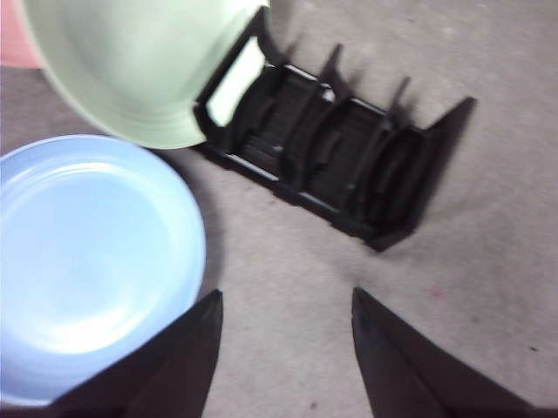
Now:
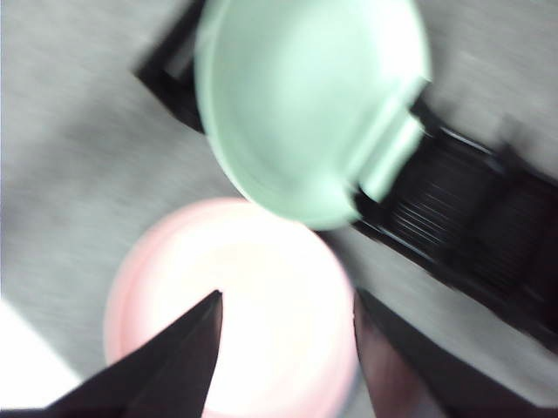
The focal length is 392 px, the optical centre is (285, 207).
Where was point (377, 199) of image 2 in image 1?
[221, 124]
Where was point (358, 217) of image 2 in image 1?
[203, 140]
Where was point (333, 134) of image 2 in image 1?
[176, 59]
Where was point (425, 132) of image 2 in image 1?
[265, 62]
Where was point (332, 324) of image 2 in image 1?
[181, 249]
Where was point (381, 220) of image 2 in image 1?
[225, 145]
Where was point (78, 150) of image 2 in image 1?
out of view
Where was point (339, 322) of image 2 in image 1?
[187, 245]
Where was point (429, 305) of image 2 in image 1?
[274, 224]
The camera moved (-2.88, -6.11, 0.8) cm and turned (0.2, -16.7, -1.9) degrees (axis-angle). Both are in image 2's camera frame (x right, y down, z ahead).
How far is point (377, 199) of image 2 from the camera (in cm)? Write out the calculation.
Match in image 1: (221, 124)
Lens distortion: small
Corrected for the turn = (221, 124) rotated by (-0.2, 16.7, 1.9) degrees = (339, 126)
Disparity in y = 126 − 199 = -73 px
Pixels from centre = 126 − 207 = -81 px
Depth = (focal length × move down − pixels from centre × move ahead) / disparity = (392 × (-6.11) − (-81) × 0.8) / (-73) = (-2395.12 − (-64.8)) / (-73) = -2330.32 / (-73) = 31.9 cm
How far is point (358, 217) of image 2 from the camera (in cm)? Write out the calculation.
Match in image 1: (203, 140)
Lens distortion: small
Corrected for the turn = (203, 140) rotated by (-0.2, 16.7, 1.9) degrees = (321, 142)
Disparity in y = 142 − 217 = -75 px
Pixels from centre = 142 − 207 = -65 px
Depth = (focal length × move down − pixels from centre × move ahead) / disparity = (392 × (-6.11) − (-65) × 0.8) / (-75) = (-2395.12 − (-52)) / (-75) = -2343.12 / (-75) = 31.2 cm
